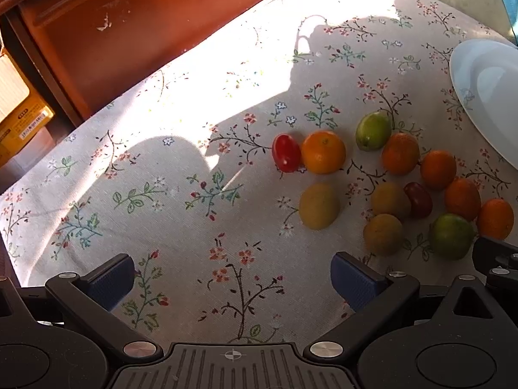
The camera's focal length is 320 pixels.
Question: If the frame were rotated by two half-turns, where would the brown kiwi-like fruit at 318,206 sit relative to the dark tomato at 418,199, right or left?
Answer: left

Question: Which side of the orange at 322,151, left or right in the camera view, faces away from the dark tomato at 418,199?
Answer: left

